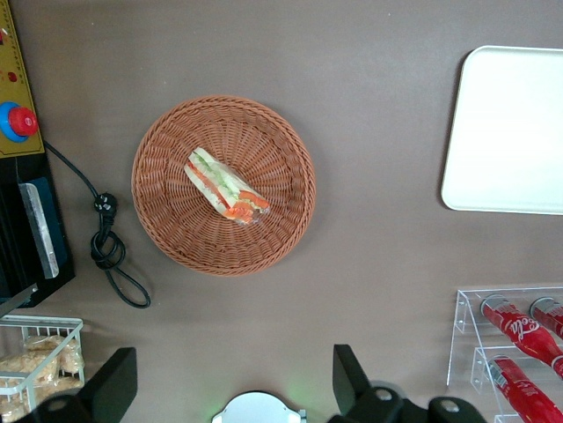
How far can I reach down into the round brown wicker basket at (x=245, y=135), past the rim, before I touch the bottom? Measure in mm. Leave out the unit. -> 48
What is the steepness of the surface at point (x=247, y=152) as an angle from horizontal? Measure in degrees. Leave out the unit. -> 2
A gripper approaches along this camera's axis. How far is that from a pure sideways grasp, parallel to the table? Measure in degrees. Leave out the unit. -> 77
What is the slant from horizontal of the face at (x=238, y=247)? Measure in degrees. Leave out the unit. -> 34
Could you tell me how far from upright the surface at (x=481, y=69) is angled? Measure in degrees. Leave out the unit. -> 90
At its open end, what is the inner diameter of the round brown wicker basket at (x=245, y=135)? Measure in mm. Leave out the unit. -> 274
